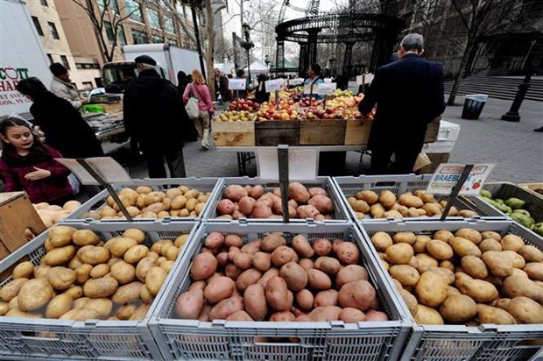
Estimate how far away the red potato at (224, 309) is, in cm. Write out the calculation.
Edges: (209, 317), (242, 299)
Actual size ≈ 19.9 cm
Size in the image = √((242 − 209)² + (317 − 299)²) = 38 px
Focal length ≈ 230 px
Distance from the camera = focal length × actual size ÷ size in the image = 230 × 19.9 ÷ 38 = 120.4 cm
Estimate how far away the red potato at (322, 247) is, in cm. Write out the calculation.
Edges: (312, 247), (332, 247)
Actual size ≈ 13.3 cm
Size in the image = 332 − 312 = 20 px
Distance from the camera = focal length × actual size ÷ size in the image = 230 × 13.3 ÷ 20 = 152.9 cm
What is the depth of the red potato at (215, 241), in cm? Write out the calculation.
Edges: (204, 240), (224, 240)
Actual size ≈ 13.5 cm
Size in the image = 224 − 204 = 20 px
Distance from the camera = focal length × actual size ÷ size in the image = 230 × 13.5 ÷ 20 = 155.2 cm
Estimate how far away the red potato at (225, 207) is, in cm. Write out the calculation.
Edges: (216, 206), (234, 206)
Actual size ≈ 15.3 cm
Size in the image = 234 − 216 = 18 px
Distance from the camera = focal length × actual size ÷ size in the image = 230 × 15.3 ÷ 18 = 195.5 cm
